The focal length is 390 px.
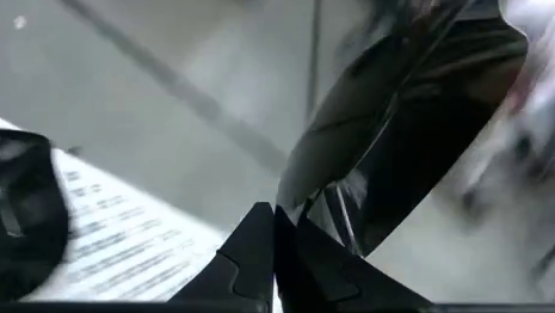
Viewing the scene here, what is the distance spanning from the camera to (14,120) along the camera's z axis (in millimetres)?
1165

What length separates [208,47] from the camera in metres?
2.14

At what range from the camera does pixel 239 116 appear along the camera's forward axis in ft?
6.75

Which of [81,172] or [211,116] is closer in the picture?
[81,172]

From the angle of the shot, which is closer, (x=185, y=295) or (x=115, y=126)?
(x=185, y=295)

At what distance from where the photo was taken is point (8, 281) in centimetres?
16.3

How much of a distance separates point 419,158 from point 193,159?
1.62 m

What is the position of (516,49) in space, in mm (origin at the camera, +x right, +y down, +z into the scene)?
(60, -27, 103)

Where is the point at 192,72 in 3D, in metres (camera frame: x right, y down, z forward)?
(-0.436, -0.430, 1.944)

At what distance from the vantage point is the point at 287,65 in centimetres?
273.3

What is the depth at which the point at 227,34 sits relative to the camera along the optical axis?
234.5 cm

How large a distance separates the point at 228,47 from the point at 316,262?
2.33m

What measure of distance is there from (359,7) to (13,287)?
499.1 centimetres

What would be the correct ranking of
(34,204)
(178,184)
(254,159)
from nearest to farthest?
(34,204) → (178,184) → (254,159)

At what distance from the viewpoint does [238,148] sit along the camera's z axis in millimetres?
1931

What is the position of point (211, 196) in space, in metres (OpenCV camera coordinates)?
(-0.287, 0.172, 1.654)

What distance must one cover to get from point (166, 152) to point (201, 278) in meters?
1.58

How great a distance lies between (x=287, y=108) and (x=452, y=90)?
236.6 cm

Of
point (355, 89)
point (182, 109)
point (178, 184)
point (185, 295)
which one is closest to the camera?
point (185, 295)

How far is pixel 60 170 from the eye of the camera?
0.22 m

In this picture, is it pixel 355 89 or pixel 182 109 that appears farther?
pixel 182 109

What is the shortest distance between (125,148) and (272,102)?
1.12 m

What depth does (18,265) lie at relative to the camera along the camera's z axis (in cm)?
16.7
